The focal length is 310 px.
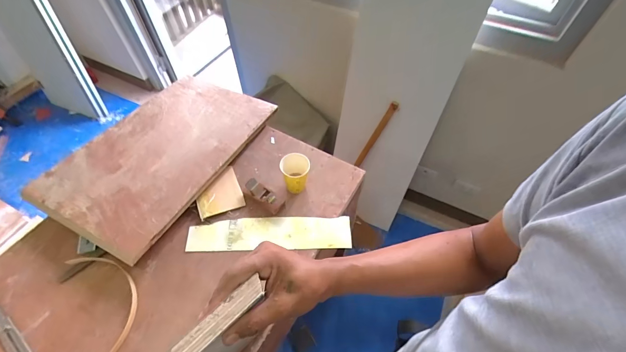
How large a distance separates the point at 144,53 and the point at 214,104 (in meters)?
1.537

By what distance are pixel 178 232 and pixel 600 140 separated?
2.447 feet

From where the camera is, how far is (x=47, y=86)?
1.948m

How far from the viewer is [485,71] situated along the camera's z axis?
927mm

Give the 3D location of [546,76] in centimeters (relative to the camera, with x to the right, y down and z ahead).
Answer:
(70.2, -30.0, 92.1)

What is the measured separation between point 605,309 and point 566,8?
2.997 feet

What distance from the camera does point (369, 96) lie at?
3.751 feet

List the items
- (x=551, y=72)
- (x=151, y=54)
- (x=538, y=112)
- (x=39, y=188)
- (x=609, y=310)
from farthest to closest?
(x=151, y=54) → (x=538, y=112) → (x=551, y=72) → (x=39, y=188) → (x=609, y=310)

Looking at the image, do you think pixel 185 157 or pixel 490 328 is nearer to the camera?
pixel 490 328

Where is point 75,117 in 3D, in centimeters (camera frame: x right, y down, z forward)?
(-162.6, -40.2, 210.1)

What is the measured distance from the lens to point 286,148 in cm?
87.6

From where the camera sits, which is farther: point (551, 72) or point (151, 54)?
point (151, 54)

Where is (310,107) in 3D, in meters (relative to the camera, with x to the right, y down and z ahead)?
(-0.014, -0.327, 1.472)

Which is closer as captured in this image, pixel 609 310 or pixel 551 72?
pixel 609 310

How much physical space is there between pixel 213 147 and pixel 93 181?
0.973 feet

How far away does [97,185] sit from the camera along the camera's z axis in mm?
743

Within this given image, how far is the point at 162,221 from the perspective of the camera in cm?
68.7

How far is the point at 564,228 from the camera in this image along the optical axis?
0.215 metres

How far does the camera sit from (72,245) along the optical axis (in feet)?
2.263

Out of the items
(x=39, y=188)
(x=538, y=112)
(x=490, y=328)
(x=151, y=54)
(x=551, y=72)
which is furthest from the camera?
(x=151, y=54)

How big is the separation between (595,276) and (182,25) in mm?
2808

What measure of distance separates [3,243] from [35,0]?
1.209 m

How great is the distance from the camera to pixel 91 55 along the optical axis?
2163 mm
